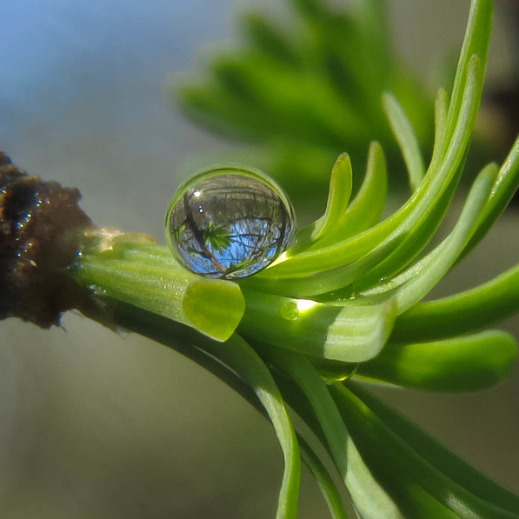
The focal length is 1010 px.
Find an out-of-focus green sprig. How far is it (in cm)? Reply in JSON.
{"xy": [311, 80], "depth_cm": 7.2}
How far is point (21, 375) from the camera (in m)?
0.073
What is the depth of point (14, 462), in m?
0.095
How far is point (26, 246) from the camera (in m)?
0.039
